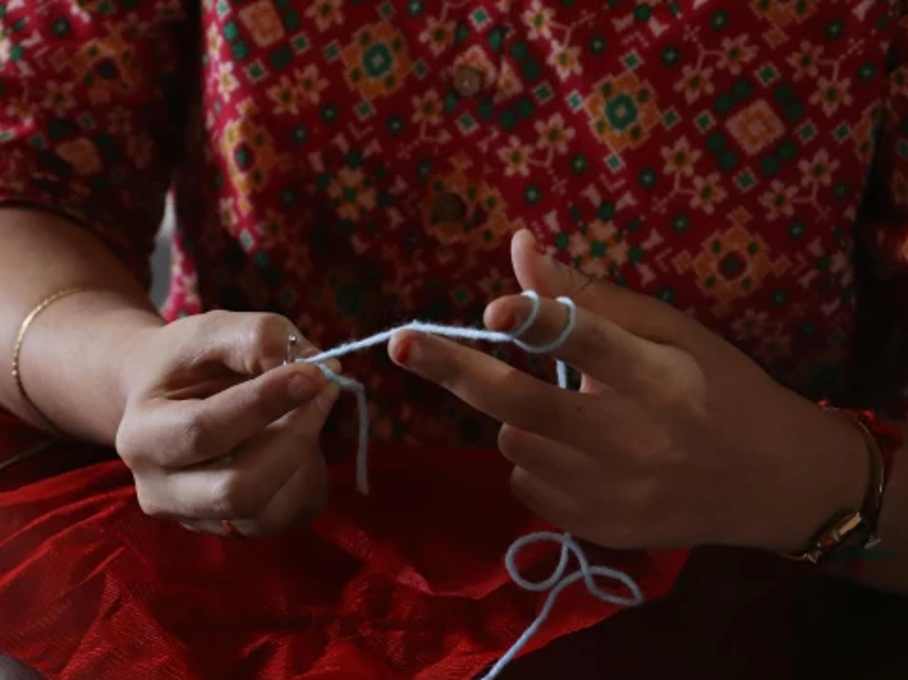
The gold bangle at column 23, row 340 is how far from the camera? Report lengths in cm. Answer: Maybe 90.0 cm.
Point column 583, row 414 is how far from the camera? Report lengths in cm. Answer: Maybe 77.0 cm.
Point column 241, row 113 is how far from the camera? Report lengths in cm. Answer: Maybe 92.3 cm.
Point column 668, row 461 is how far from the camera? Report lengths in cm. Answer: Maybe 78.4 cm.
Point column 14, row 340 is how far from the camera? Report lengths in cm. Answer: Maybe 90.6 cm.
